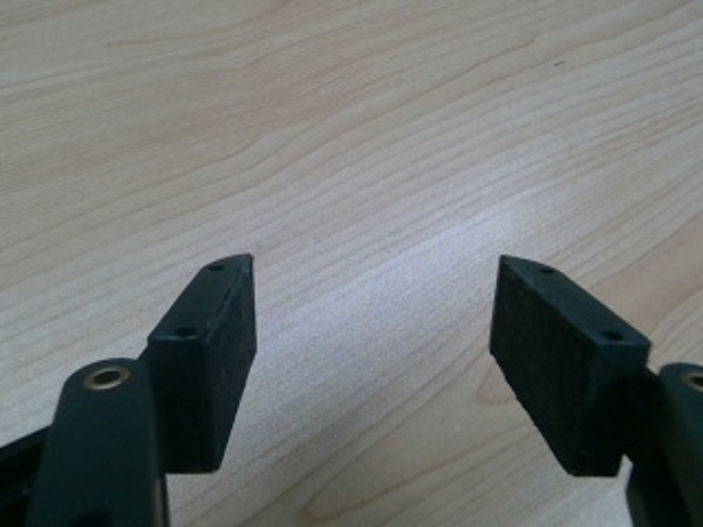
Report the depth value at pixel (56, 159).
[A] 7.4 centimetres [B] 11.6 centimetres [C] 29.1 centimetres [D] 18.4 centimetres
D
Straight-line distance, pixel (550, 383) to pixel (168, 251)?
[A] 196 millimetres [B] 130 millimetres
B
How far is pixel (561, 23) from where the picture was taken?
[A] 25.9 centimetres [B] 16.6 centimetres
A
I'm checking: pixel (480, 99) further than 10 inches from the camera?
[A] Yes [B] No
B
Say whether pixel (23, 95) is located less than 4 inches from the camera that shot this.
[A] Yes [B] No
B
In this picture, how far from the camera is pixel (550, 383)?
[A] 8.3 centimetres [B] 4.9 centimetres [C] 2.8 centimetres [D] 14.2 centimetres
A
